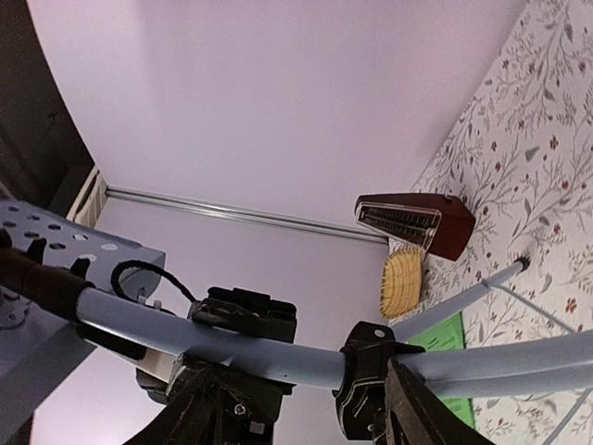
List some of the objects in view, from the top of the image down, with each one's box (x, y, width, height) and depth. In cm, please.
yellow woven basket: [380, 246, 43, 73]; 74.7 cm
green paper sheet: [410, 313, 65, 115]; 47.8 cm

